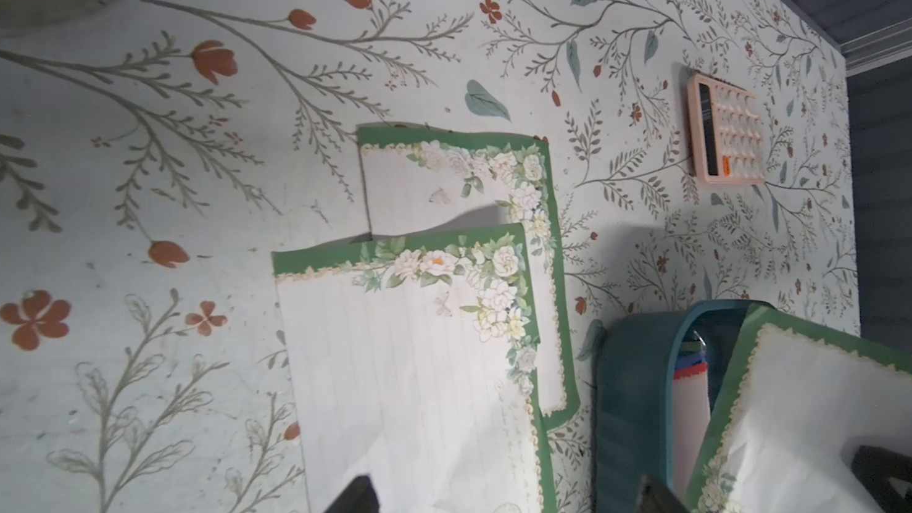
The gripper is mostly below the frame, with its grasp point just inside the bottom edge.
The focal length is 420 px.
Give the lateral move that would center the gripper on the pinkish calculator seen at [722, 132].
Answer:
Right: 19.4 cm
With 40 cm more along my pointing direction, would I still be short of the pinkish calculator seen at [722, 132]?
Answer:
No
